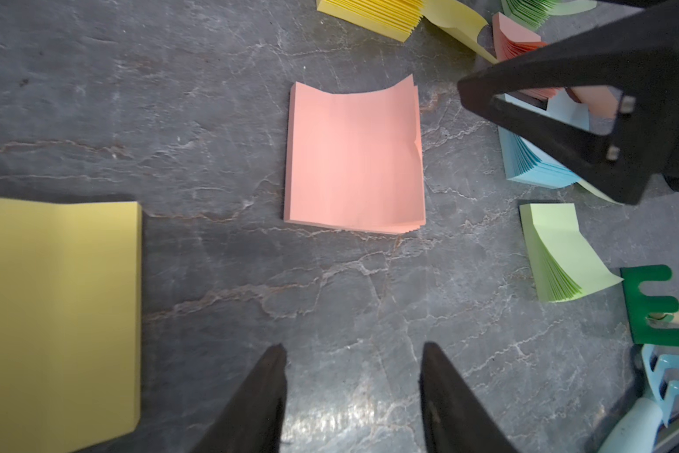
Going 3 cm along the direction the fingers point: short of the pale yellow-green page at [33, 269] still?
No.
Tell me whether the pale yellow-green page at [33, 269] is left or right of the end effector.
left
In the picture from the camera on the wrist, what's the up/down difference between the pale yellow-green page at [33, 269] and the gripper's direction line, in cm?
2.2 up
